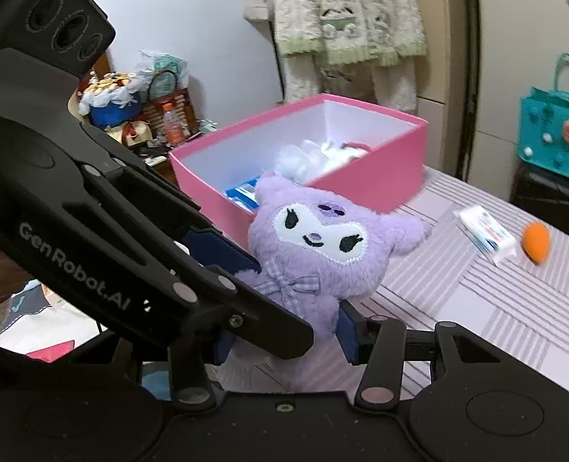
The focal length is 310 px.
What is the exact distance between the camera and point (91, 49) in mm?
116

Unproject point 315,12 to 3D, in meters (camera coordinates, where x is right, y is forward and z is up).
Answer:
(0.093, 0.760, 0.651)

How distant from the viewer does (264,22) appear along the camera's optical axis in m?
1.291

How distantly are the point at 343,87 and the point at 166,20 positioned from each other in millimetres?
880

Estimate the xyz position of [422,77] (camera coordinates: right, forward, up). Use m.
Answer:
(0.568, 1.090, 0.640)

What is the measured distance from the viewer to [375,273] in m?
0.140

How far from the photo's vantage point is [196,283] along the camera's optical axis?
3.42 inches

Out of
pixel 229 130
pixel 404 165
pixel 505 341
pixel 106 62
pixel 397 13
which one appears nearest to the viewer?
pixel 505 341

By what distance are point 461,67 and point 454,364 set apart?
1342 mm

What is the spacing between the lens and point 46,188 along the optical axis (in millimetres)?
61

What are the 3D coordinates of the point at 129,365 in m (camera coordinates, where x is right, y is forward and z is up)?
(-0.040, 0.069, -0.035)

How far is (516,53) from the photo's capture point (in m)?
0.659

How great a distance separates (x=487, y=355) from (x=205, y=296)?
83mm

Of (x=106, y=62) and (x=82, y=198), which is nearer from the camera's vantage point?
(x=82, y=198)

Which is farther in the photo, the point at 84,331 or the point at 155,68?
the point at 155,68

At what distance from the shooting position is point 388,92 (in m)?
1.142

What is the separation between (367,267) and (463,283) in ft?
0.731

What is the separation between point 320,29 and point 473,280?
0.831 metres

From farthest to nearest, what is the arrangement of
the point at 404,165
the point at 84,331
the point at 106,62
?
the point at 106,62, the point at 84,331, the point at 404,165

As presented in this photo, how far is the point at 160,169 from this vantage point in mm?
1014

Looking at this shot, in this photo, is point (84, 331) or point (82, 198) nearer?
point (82, 198)

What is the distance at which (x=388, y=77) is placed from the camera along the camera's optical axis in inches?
43.18

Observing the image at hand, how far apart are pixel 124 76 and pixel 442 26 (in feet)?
3.973
